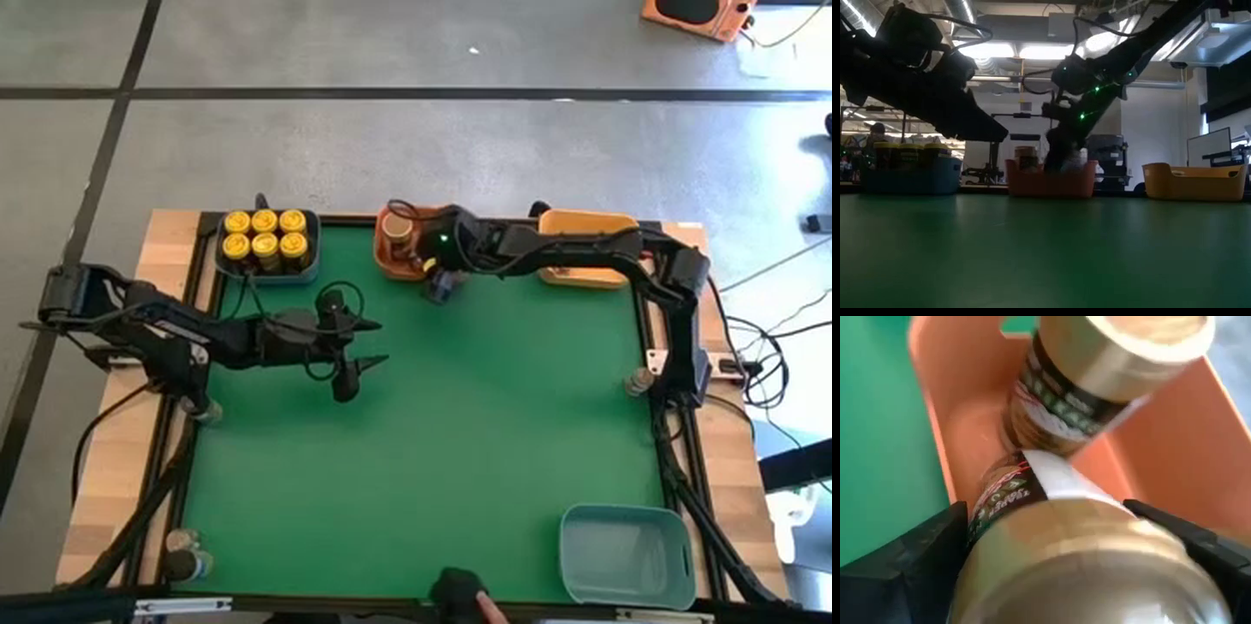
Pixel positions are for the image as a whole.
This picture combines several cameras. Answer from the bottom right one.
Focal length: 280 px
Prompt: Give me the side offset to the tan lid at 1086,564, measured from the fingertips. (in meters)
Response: 0.003 m right.

